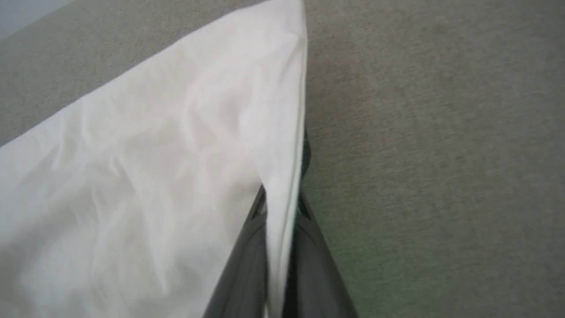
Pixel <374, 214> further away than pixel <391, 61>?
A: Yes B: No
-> B
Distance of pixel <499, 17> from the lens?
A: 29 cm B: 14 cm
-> B
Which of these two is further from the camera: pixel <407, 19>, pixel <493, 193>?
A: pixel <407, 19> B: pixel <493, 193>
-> A
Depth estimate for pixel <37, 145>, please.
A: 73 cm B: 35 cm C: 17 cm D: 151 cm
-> C
